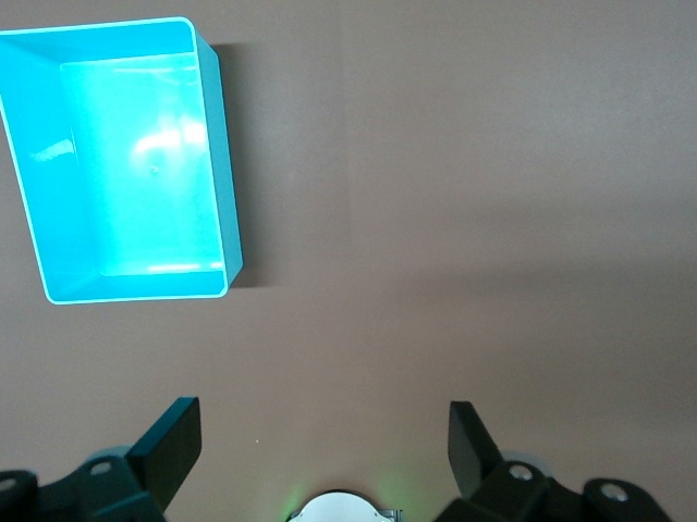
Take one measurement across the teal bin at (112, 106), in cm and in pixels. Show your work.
Physical size ≈ 32.4 cm
Opposite edges: (102, 23), (135, 299)
Size in pixels = √((135 − 102)² + (299 − 23)²) = 278 px
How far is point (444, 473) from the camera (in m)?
0.69
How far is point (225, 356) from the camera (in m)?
0.66
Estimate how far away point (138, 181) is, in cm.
60.1
